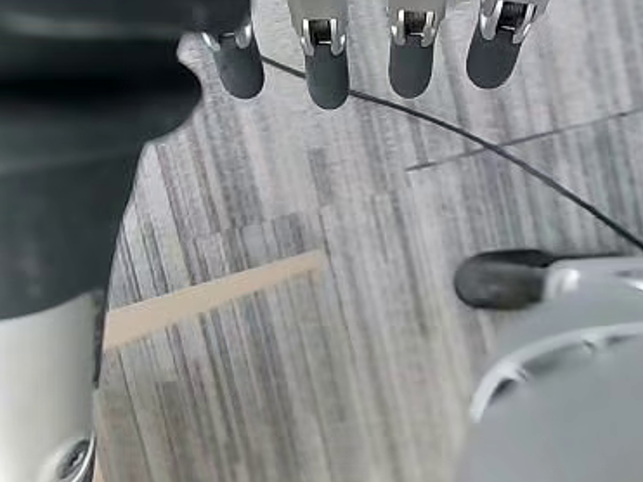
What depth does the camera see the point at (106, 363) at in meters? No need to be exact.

Looks like 0.76 metres.

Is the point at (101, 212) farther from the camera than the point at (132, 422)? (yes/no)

no

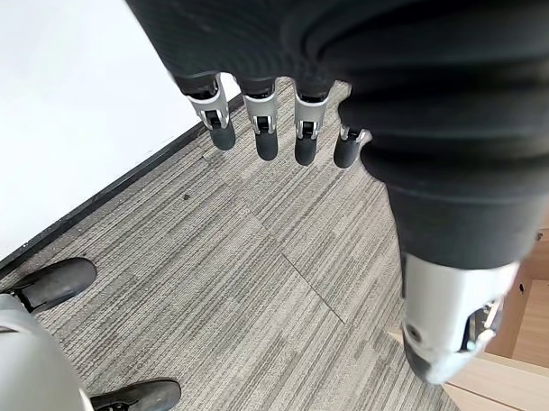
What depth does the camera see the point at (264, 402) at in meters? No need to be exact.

Looks like 0.62 metres.

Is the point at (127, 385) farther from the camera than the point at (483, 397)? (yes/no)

no

